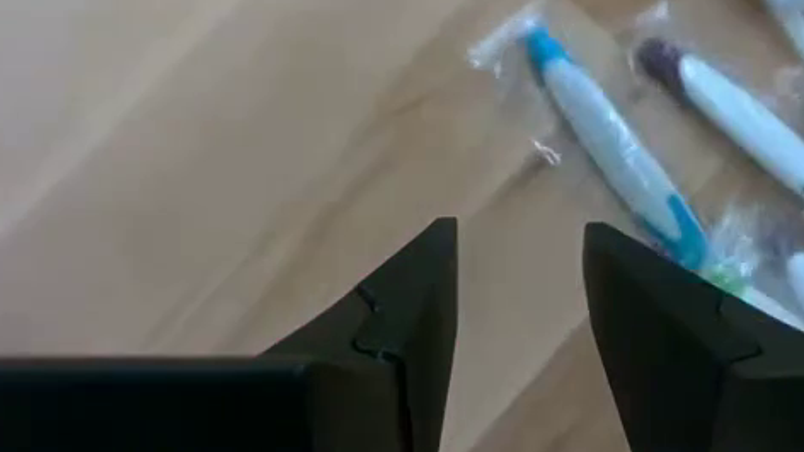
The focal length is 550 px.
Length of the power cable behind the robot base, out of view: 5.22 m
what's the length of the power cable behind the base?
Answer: The power cable is 5.22 m long.
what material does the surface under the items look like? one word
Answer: Wood
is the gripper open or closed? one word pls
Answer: Open
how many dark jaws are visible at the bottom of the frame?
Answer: There are two dark jaws.
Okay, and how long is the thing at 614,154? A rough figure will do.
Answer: I make the thing at 614,154 about 8cm.
